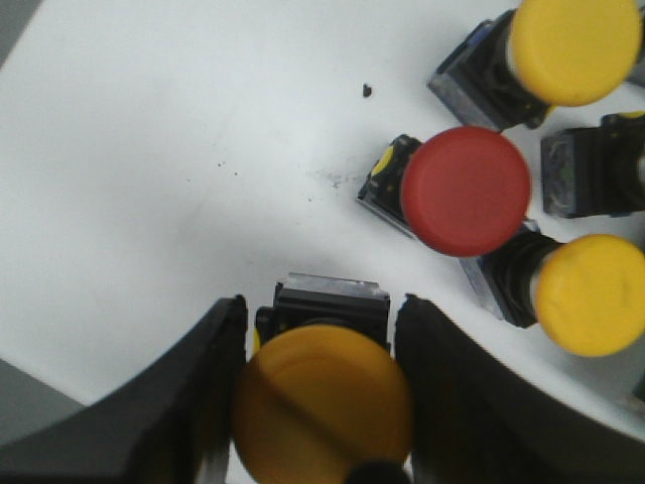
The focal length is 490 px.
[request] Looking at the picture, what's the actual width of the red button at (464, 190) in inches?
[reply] 1.5
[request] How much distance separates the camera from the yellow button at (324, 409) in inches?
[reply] 3.9
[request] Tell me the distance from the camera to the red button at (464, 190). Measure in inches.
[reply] 5.6
